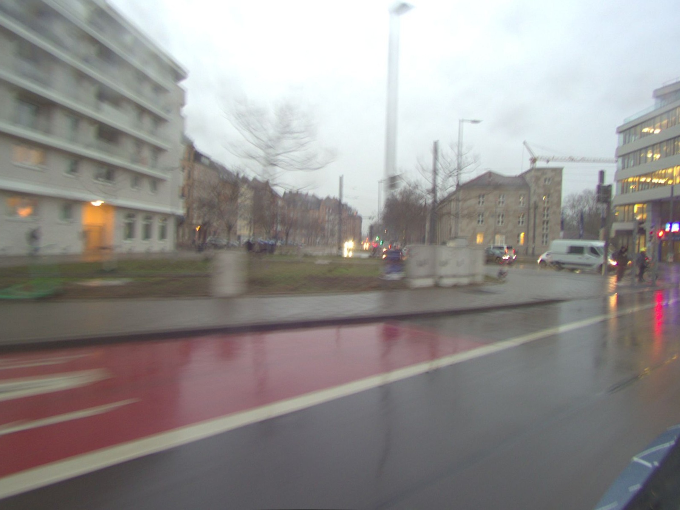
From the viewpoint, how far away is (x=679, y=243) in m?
64.7

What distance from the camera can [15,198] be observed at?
2429 centimetres

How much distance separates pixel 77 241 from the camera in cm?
2902

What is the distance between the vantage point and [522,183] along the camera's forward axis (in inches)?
3176

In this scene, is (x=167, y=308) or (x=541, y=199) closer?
(x=167, y=308)

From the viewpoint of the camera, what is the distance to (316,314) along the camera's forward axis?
8.82m

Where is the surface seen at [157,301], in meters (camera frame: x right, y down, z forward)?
(-4.07, 1.01, 9.14)

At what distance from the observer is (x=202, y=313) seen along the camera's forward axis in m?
8.25

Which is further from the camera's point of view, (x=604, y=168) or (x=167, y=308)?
(x=604, y=168)

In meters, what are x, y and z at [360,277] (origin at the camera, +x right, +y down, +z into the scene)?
(0.80, 0.88, 17.43)

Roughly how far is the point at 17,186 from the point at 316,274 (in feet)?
62.9

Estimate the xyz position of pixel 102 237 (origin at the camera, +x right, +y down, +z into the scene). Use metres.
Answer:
(-19.41, -1.38, 33.12)

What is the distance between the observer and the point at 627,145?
67374mm

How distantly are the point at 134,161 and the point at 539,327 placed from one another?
34.2m

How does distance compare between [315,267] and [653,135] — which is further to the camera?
[653,135]

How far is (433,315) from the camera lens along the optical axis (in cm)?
982

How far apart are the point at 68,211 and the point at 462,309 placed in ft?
94.4

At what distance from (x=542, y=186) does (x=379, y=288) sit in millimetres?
75846

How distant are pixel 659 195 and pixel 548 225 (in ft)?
66.4

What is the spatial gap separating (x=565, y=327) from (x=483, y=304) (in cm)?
246

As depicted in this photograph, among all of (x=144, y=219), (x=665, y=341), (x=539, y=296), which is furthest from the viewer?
(x=144, y=219)

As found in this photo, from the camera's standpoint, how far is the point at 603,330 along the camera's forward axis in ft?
27.8

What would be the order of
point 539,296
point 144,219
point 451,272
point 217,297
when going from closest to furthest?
point 217,297 → point 539,296 → point 451,272 → point 144,219
